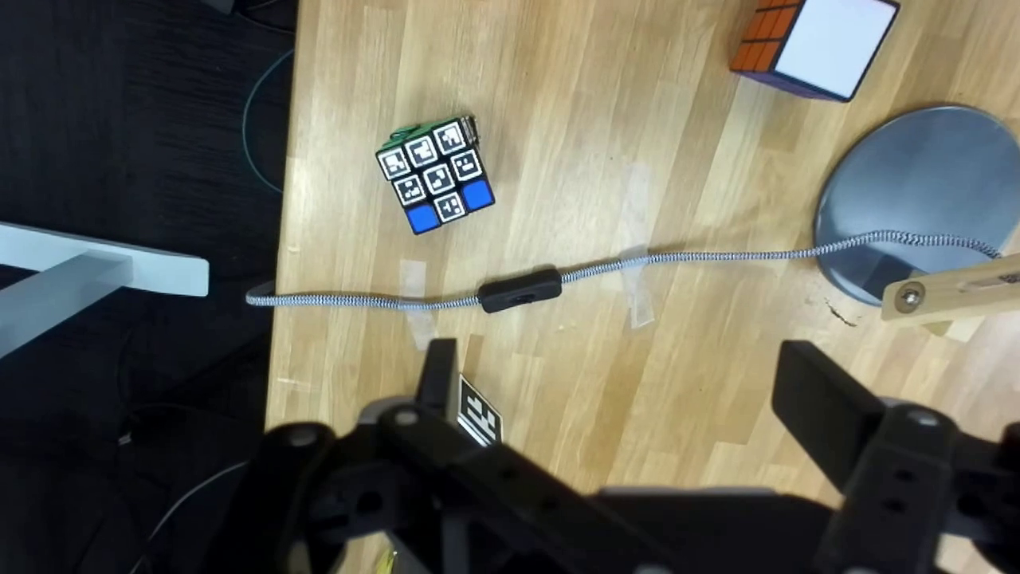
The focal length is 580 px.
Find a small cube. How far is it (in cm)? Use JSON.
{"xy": [430, 160], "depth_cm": 34.3}
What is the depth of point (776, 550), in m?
0.084
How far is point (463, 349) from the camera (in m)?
0.450
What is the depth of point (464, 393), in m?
0.440
